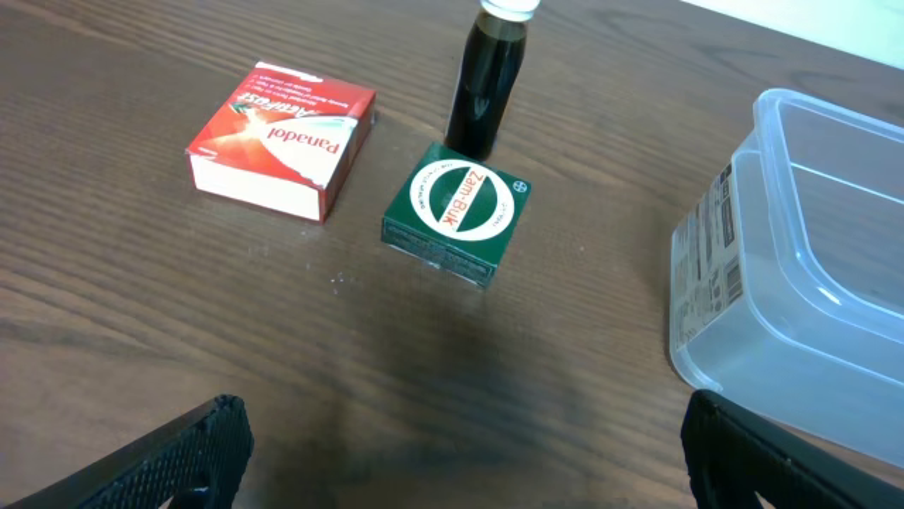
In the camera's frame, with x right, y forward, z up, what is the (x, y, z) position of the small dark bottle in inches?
(0.8, 9.3, 4.2)
